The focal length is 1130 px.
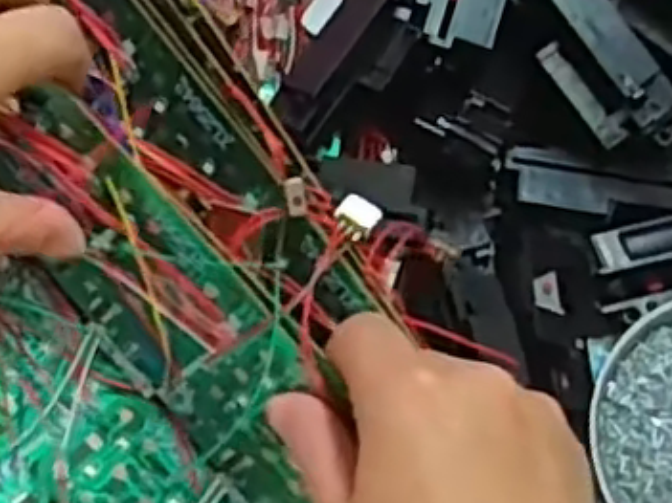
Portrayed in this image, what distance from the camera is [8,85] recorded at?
339 millimetres

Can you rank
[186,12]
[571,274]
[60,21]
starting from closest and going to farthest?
1. [60,21]
2. [186,12]
3. [571,274]

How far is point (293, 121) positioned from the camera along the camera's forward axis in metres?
0.474

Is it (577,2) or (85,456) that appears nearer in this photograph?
(85,456)

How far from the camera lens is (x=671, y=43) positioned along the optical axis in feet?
1.551

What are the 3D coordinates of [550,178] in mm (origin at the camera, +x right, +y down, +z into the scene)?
(92, -31, 483)

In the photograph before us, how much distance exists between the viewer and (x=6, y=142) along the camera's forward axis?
0.385 m

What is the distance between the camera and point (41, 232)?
0.372 metres

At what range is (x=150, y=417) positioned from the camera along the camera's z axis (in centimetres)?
42.7

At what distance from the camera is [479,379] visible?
330 mm

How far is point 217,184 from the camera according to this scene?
0.407 m

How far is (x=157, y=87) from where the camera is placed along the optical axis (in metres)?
0.411

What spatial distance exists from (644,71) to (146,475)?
258 millimetres

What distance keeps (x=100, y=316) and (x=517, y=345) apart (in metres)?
0.157

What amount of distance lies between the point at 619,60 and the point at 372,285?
16.4cm

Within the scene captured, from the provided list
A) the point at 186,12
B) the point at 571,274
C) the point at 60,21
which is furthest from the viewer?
the point at 571,274

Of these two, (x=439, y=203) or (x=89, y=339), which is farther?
(x=439, y=203)

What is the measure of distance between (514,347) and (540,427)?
0.103 metres

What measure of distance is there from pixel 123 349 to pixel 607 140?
21.9cm

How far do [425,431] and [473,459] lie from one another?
0.015m

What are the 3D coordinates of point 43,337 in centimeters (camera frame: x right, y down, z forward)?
(-10.7, 3.1, 41.9)

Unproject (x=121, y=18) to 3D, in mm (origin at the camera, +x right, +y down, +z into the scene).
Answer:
(-78, -85, 411)

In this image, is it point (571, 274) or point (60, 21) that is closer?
point (60, 21)
